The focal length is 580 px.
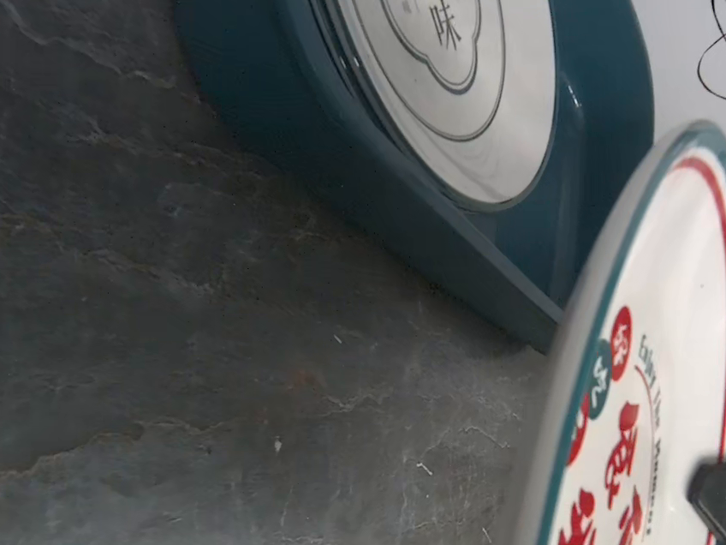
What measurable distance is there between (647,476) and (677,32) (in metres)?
0.62

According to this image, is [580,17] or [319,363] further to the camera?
[580,17]

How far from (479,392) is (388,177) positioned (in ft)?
0.65

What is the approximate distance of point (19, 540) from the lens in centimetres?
17.3

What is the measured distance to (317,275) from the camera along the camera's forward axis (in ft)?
0.87

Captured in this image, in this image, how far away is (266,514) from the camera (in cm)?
23.0

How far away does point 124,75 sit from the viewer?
213mm

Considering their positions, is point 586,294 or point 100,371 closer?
point 586,294

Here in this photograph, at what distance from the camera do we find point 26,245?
0.611 ft

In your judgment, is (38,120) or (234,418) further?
(234,418)

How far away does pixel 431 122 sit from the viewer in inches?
11.31

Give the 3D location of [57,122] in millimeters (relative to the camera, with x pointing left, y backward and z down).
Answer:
(84, -197, -38)

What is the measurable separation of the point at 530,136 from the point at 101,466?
26.3 cm

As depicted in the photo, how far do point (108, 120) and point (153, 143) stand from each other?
0.046 feet

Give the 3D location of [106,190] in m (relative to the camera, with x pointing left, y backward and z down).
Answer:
(0.075, -0.204, -0.021)

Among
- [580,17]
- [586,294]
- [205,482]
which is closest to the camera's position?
[586,294]

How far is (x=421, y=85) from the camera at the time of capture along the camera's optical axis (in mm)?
284

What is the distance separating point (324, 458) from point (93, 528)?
9.4cm

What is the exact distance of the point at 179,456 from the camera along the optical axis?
209 millimetres

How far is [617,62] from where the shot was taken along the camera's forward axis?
0.43 meters

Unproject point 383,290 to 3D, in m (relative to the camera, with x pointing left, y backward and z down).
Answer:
(-0.013, -0.295, 0.010)

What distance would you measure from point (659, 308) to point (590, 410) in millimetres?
53

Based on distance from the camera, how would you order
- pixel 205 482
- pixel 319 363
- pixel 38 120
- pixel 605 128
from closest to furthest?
pixel 38 120 → pixel 205 482 → pixel 319 363 → pixel 605 128
